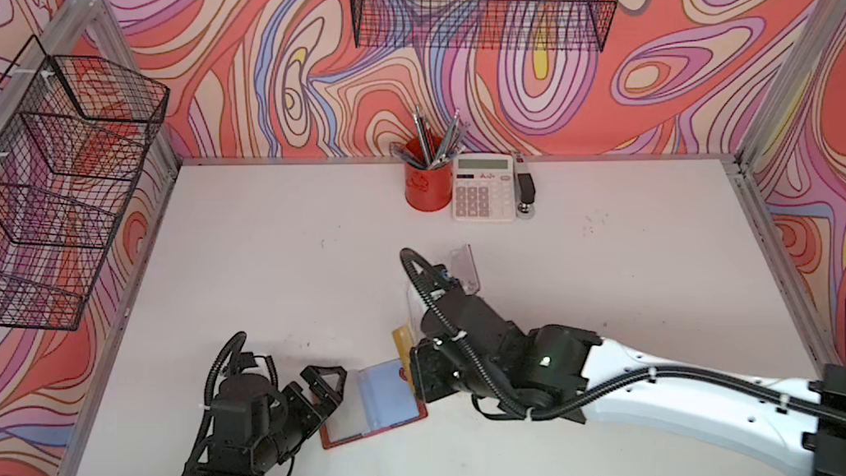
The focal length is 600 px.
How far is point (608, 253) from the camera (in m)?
1.132
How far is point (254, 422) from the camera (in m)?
0.678
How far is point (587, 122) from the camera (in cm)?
122.7
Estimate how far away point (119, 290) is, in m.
1.076
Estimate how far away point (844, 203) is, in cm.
98.9
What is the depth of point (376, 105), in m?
1.184
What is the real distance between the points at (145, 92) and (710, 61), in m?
0.970
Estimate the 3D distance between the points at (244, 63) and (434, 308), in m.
0.717
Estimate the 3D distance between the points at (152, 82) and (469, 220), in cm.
58.0
